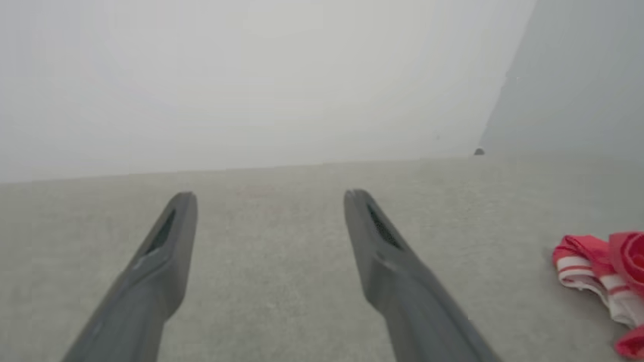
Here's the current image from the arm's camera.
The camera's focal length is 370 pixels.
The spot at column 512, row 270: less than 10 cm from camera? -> no
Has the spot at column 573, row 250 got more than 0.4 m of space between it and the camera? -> no
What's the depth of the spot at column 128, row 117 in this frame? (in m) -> around 0.44 m
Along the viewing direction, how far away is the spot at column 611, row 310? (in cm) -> around 25 cm
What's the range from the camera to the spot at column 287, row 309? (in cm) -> around 21 cm
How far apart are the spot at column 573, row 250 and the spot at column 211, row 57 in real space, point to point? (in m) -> around 0.41 m
